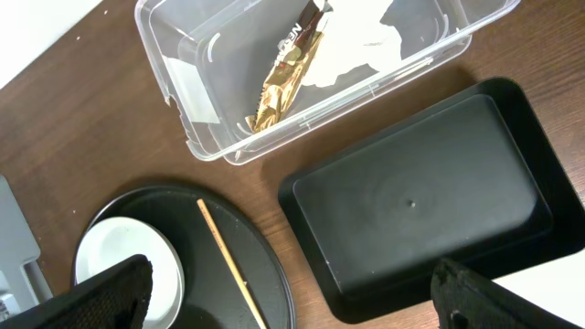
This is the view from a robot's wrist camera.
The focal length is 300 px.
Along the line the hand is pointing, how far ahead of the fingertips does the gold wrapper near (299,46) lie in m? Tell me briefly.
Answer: I'd say 0.252 m.
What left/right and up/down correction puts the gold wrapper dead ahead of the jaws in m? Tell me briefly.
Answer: Move 0.008 m right and 0.055 m up.
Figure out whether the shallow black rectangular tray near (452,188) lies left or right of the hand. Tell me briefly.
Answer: Right, judging by the image.
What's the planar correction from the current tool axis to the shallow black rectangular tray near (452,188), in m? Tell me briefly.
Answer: Move the gripper 0.182 m right and 0.093 m down.
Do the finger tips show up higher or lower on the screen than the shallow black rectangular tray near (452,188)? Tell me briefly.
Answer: The finger tips are lower in the 2D image.
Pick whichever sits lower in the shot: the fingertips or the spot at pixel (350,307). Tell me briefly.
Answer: In the shot, the spot at pixel (350,307) appears lower than the fingertips.
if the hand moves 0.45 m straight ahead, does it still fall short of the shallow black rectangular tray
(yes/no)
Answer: No.
